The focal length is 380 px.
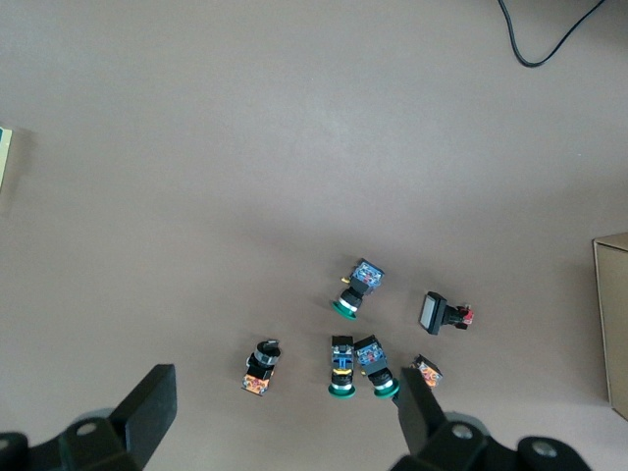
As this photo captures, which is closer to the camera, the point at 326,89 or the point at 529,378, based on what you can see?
the point at 326,89

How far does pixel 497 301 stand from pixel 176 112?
1.653 feet

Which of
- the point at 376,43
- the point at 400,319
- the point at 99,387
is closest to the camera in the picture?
the point at 376,43

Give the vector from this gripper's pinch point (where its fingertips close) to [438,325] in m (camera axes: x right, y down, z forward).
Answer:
(0.169, 0.055, 0.329)

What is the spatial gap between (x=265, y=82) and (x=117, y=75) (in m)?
0.200

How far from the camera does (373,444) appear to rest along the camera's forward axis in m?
0.556

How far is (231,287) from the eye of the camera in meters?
0.534

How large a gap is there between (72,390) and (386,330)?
48.1 centimetres

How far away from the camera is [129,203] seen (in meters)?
0.526

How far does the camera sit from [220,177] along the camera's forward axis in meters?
0.513

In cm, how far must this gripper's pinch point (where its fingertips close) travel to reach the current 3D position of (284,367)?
40.5

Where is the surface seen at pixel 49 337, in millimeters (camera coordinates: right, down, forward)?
(-398, 149, 561)

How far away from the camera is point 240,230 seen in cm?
52.2

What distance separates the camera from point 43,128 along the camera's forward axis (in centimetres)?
51.7

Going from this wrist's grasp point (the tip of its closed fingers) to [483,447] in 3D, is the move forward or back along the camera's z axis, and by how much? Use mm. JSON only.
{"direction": "back", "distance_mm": 65}

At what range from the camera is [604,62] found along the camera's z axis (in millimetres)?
466

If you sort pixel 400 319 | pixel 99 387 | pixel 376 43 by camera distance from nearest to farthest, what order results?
1. pixel 376 43
2. pixel 400 319
3. pixel 99 387

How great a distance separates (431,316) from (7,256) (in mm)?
607

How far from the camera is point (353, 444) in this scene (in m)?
0.558

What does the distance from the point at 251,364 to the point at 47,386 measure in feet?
1.078

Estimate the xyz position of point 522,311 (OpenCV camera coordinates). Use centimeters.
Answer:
(28.1, 10.2, 51.5)

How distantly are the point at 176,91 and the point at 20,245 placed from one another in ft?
1.054

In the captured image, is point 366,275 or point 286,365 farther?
point 286,365

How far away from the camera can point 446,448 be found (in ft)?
0.320

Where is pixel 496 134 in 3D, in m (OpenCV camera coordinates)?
(0.231, -0.131, 0.485)

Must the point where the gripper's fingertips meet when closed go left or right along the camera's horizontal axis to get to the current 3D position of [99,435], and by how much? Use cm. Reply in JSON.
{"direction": "left", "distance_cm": 4.9}

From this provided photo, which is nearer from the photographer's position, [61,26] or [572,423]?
[61,26]
